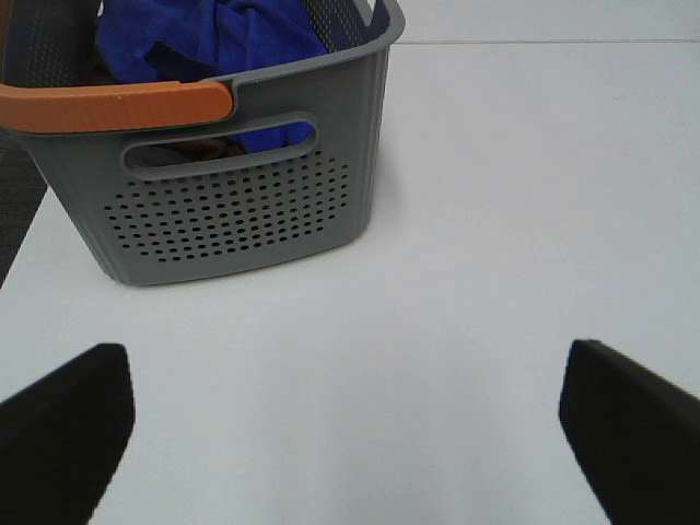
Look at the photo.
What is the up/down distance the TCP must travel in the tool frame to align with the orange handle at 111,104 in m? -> 0.036 m up
